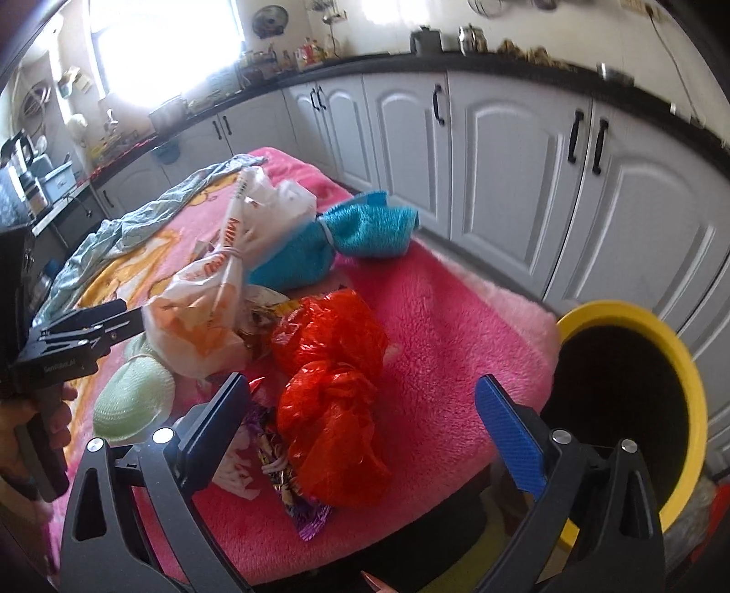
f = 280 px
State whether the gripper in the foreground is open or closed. The gripper is open, with its two jaws spread well apart.
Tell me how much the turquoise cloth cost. I can't tell what the turquoise cloth cost from a photo.
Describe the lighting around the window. Very bright and overexposed.
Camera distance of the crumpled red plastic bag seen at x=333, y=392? About 0.116 metres.
